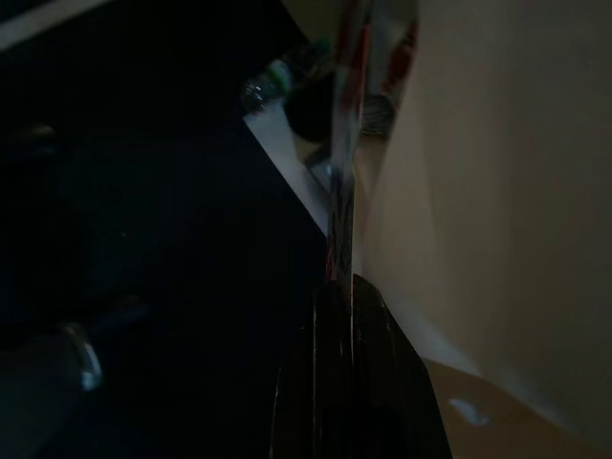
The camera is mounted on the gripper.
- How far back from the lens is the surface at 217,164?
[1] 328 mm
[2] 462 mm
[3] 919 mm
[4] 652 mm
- 4
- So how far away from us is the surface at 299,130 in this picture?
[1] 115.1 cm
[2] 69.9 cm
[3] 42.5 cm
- 2
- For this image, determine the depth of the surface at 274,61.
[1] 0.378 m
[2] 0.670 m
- 2
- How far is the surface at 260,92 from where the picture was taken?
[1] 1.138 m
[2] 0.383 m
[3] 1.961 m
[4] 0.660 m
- 4
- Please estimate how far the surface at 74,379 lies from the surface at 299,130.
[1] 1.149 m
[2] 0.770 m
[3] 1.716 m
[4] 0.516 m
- 4
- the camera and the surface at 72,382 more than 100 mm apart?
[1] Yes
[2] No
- 1
